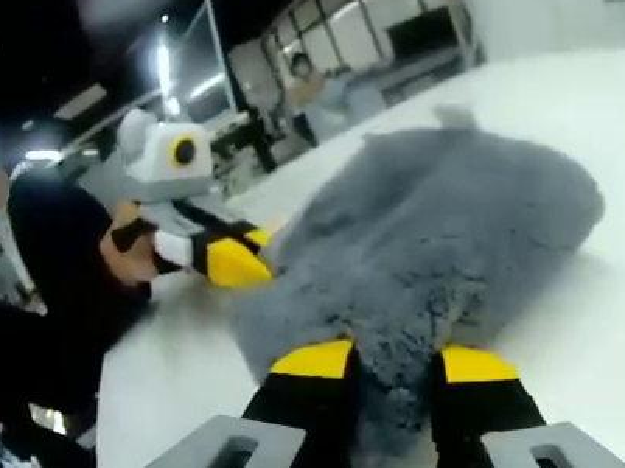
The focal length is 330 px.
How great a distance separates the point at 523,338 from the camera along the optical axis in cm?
13.4

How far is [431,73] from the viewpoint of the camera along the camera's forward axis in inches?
86.07

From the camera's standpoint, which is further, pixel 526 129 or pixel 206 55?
pixel 206 55

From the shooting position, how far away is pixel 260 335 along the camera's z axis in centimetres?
15.5

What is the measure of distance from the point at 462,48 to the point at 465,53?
5.1 centimetres

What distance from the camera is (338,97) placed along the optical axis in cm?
236.9

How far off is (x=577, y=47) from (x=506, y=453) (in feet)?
9.229

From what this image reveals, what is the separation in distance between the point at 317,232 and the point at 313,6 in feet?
17.891

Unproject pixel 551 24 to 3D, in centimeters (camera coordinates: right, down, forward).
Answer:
(174.3, -159.0, 162.3)

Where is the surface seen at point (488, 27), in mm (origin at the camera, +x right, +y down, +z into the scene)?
(1421, -1748, 2079)

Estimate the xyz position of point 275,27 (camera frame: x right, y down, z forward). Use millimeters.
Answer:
(-862, -3752, 5238)

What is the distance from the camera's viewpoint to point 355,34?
13.322 ft

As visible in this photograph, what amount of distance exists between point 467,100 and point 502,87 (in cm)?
8.6

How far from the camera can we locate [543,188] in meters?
0.123

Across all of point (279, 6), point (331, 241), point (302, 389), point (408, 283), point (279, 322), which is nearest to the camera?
point (302, 389)

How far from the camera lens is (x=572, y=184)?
0.395 feet

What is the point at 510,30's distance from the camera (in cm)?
193.9

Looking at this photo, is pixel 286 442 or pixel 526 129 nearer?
pixel 286 442

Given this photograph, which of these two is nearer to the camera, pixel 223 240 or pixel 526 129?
pixel 223 240

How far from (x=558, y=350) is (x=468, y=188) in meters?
0.092

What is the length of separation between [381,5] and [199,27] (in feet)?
12.874

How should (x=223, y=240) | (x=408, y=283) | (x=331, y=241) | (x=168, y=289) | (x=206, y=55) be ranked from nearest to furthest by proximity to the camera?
(x=408, y=283)
(x=331, y=241)
(x=223, y=240)
(x=168, y=289)
(x=206, y=55)

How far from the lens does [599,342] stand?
0.341 feet
